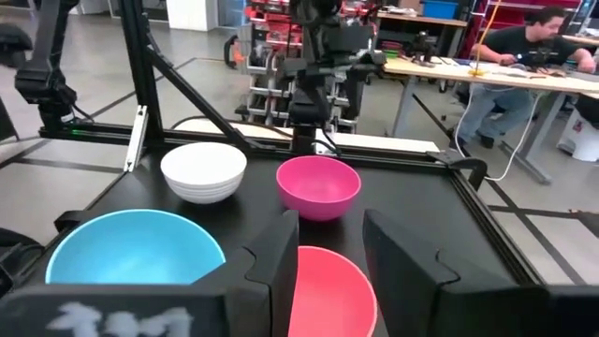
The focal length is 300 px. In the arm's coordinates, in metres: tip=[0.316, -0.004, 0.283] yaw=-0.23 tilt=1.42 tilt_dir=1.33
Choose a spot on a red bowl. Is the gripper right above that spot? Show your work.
Red bowl: at (328, 290)
Where the gripper would land: below the picture
Offset right in the picture: about 0.041 m
Offset up in the picture: about 0.173 m
Picture right, in the arm's axes = (cos(yaw), sin(yaw)) = (cos(-0.23), sin(-0.23)) = (0.974, -0.228)
Picture up, in the arm's axes = (-sin(yaw), cos(yaw)) = (0.228, 0.974)
Move = offset right * picture right + offset up * picture up = 0.041 * (0.974, -0.228) + 0.173 * (0.228, 0.974) = (0.079, 0.159) m
Goal = tip + move = (0.316, -0.004) + (0.079, 0.159) = (0.395, 0.155) m
Distance to move = sqrt(0.079^2 + 0.159^2) = 0.178 m
Lined up (within 0.02 m)? 0.178 >= 0.02, so no
